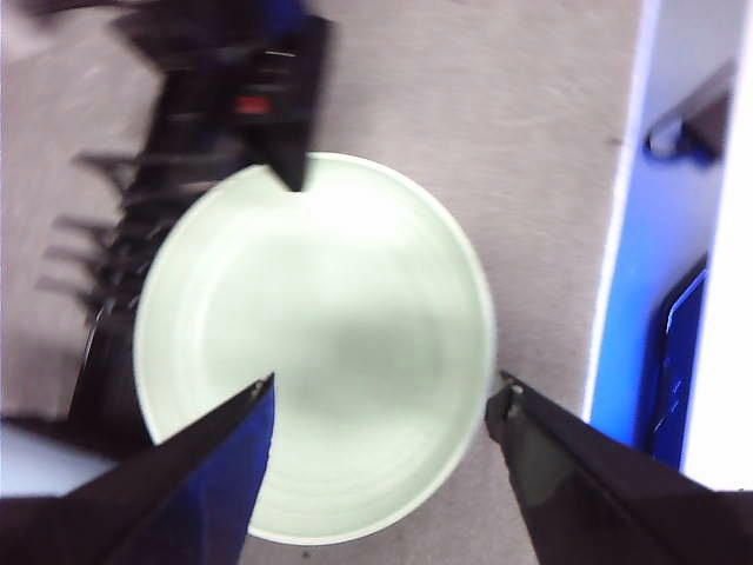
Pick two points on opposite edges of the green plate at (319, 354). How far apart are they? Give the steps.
Real size: about 19.0 cm
Edges: (184, 216), (453, 469)
Apparent size = sqrt((453 - 184)^2 + (469 - 216)^2) = 369 px
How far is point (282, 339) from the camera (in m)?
0.306
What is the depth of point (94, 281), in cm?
42.3
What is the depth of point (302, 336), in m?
0.306
